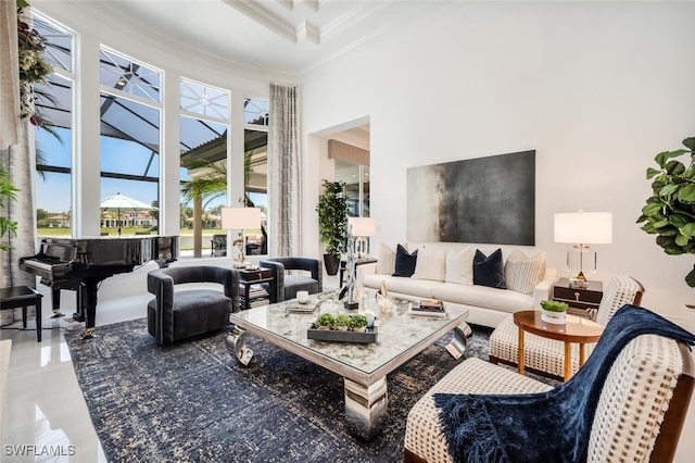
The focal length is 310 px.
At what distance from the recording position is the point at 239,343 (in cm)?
246

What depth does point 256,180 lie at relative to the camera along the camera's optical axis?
6387 millimetres

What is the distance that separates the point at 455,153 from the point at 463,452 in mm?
3891

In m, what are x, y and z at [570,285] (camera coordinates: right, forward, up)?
(2.05, 2.81, -0.49)

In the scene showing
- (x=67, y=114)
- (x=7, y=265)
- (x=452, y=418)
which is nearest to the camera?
(x=452, y=418)

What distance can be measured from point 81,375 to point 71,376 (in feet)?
0.25

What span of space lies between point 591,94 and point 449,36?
2043 millimetres

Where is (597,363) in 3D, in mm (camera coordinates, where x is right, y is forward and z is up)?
(850, 1038, -448)

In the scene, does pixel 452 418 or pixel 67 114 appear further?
pixel 67 114

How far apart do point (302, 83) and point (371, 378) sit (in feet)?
20.9

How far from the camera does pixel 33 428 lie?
5.72 ft

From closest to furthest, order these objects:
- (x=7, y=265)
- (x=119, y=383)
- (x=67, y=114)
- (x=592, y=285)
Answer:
(x=119, y=383), (x=592, y=285), (x=7, y=265), (x=67, y=114)

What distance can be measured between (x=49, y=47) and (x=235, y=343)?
189 inches

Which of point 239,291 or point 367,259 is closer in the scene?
point 239,291

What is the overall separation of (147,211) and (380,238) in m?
3.93

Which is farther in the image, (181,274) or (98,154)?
(98,154)

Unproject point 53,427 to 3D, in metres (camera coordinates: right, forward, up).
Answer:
(-1.68, 1.75, -1.12)

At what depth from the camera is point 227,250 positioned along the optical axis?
19.8ft

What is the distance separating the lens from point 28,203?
3625mm

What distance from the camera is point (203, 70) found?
5617mm

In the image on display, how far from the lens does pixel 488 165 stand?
3.97 metres

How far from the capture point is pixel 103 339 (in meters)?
2.99

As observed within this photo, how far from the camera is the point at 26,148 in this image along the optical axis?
358 centimetres
